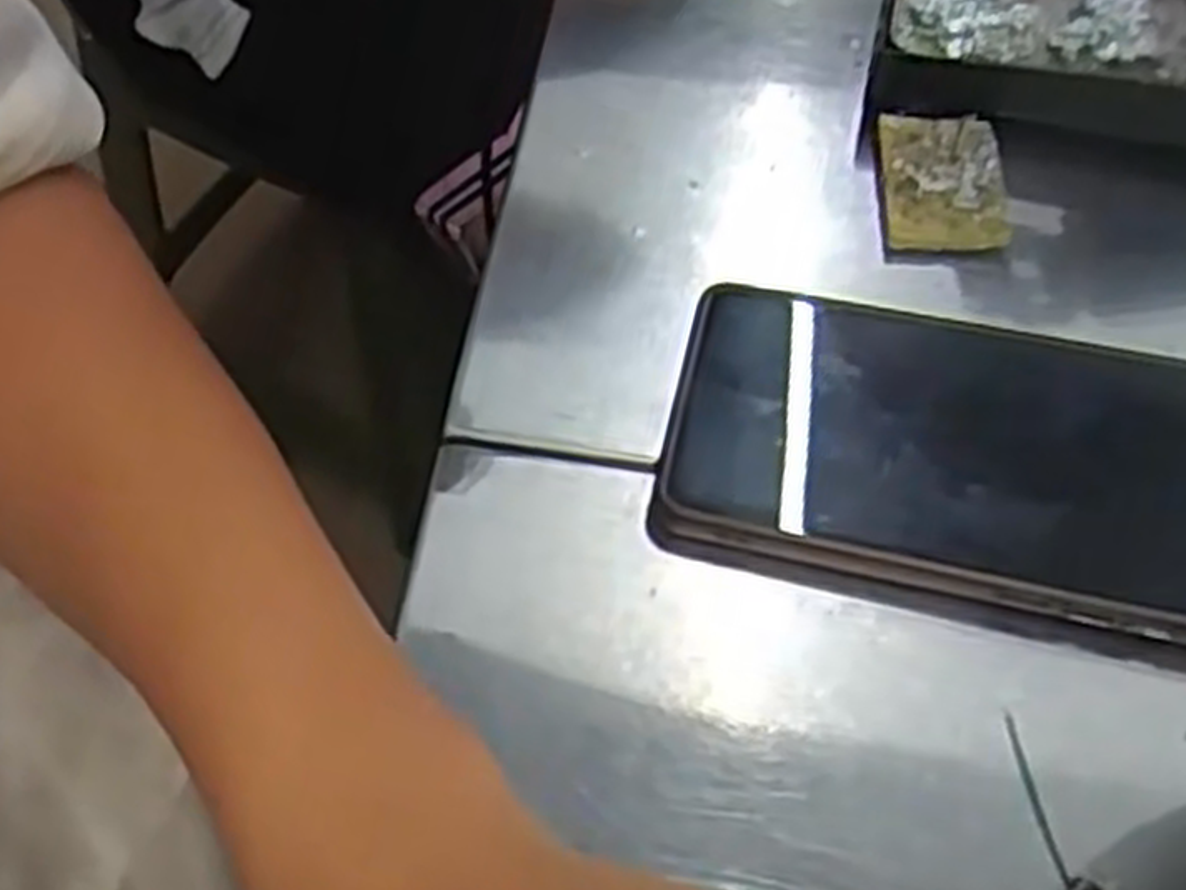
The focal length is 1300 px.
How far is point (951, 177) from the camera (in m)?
0.386
